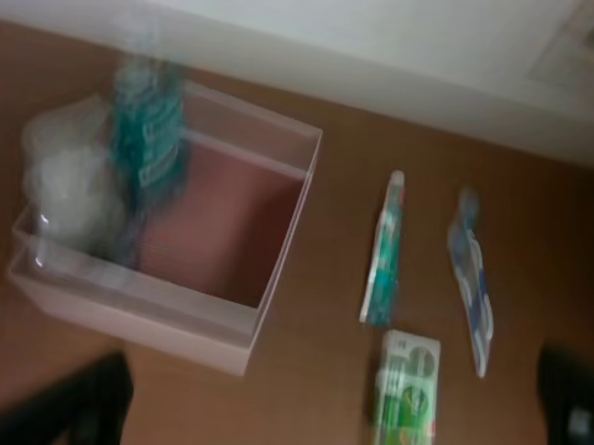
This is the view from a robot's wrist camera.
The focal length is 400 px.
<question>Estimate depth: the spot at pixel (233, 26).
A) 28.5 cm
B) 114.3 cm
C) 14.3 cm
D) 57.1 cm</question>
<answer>D)</answer>
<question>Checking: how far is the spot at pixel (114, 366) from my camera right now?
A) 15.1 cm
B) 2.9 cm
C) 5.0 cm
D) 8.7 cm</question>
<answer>D)</answer>
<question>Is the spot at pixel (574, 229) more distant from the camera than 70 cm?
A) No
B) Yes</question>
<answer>A)</answer>
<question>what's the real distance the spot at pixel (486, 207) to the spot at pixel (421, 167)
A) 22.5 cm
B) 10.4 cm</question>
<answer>B)</answer>
